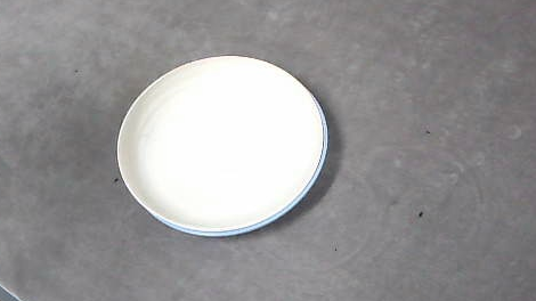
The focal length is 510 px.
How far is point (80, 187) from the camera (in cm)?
54.5
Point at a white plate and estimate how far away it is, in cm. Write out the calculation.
Position in the image: (222, 139)
Edges: (153, 214), (291, 76)
Apparent size = √((291 − 153)² + (214 − 76)²) = 195 px
Actual size ≈ 19.6 cm
Depth = focal length × actual size ÷ apparent size = 510 × 19.6 ÷ 195 = 51.3 cm
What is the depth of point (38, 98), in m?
0.617
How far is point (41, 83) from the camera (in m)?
0.628
